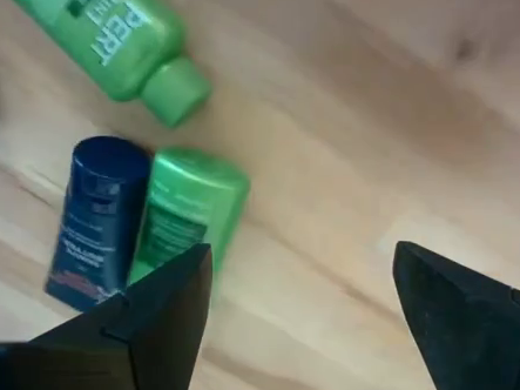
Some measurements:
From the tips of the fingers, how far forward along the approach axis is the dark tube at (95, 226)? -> Depth-wise, along the approach, the dark tube at (95, 226) lies in front of the fingers by 46 millimetres.
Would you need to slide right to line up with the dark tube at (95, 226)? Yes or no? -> no
